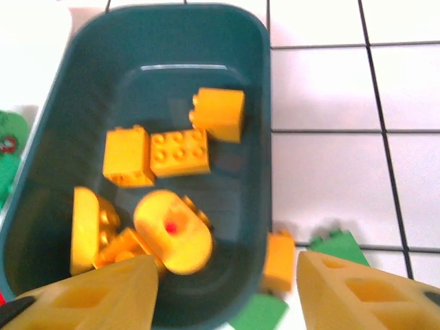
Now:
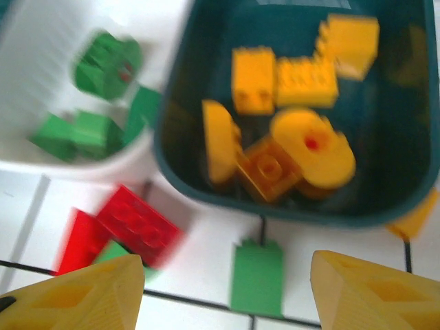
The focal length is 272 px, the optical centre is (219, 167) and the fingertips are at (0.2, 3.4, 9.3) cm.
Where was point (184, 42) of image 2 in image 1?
[38, 132]
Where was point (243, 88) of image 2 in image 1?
[112, 169]
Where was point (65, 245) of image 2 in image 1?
out of view
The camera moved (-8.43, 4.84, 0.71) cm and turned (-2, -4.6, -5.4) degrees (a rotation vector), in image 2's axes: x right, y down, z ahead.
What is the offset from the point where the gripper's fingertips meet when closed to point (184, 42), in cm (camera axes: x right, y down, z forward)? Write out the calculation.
In image 1: (38, 132)
Lens distortion: small
Corrected for the turn = (38, 132) rotated by (2, 4.6, 5.4) degrees = (71, 109)
Parallax in x = 71 − 184 = -113 px
Pixels from centre = 71 − 219 = -148 px
Depth = (focal length × move right − pixels from centre × move ahead) ÷ parallax = (272 × (-8.43) − (-148) × 0.71) ÷ (-113) = (-2292.96 − (-105.08)) ÷ (-113) = -2187.88 ÷ (-113) = 19.4 cm
Right of the camera = (x − centre x) × depth ÷ focal length = (184 − 219) × 19.4 ÷ 272 = -2.5 cm
Down from the camera = (y − centre y) × depth ÷ focal length = (42 − 167) × 19.4 ÷ 272 = -8.9 cm
From the fingertips = (right, down, depth) − fingertips = (-2.5, -8.9, 19.4) − (0.2, 3.4, 9.3) = (-2.7, -12.3, 10.1) cm
Is that point where the fingertips would close? no
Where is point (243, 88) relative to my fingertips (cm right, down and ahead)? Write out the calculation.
In image 1: (112, 169)
Lens distortion: small
Corrected for the turn = (112, 169) rotated by (2, 4.6, 5.4) degrees = (137, 151)
Parallax in x = 137 − 243 = -106 px
Pixels from centre = 137 − 219 = -82 px
Depth = (focal length × move right − pixels from centre × move ahead) ÷ parallax = (272 × (-8.43) − (-82) × 0.71) ÷ (-106) = (-2292.96 − (-58.22)) ÷ (-106) = -2234.74 ÷ (-106) = 21.1 cm
Right of the camera = (x − centre x) × depth ÷ focal length = (243 − 219) × 21.1 ÷ 272 = 1.9 cm
Down from the camera = (y − centre y) × depth ÷ focal length = (88 − 167) × 21.1 ÷ 272 = -6.1 cm
From the fingertips = (right, down, depth) − fingertips = (1.9, -6.1, 21.1) − (0.2, 3.4, 9.3) = (1.7, -9.5, 11.8) cm
Is that point where the fingertips would close? no
